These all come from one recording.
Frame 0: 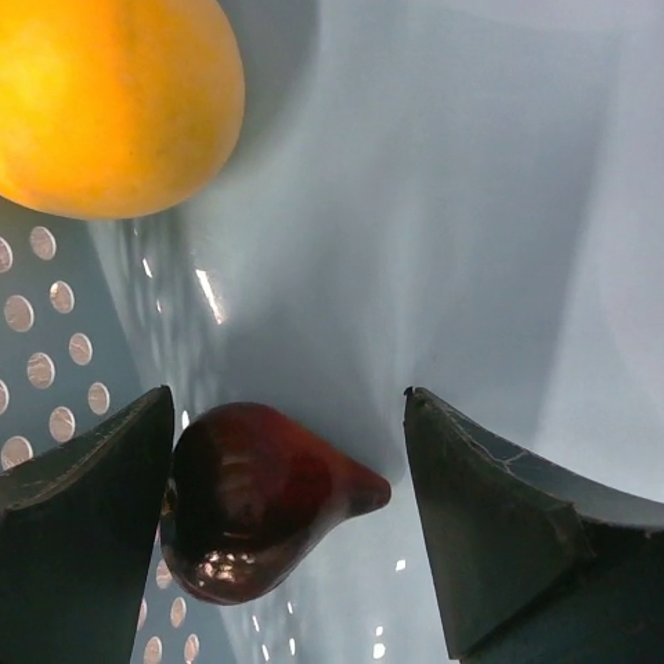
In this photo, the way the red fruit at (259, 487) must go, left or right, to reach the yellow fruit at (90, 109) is left.
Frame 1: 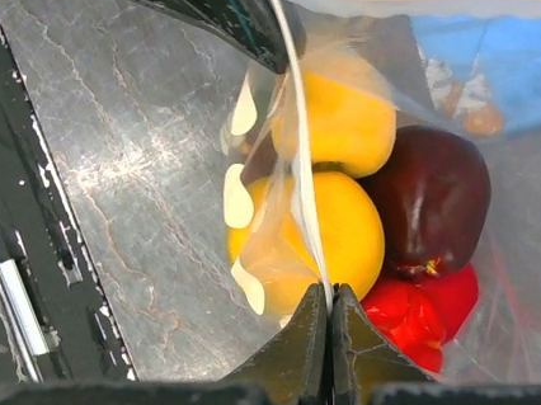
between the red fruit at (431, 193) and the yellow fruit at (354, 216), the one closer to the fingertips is the yellow fruit.
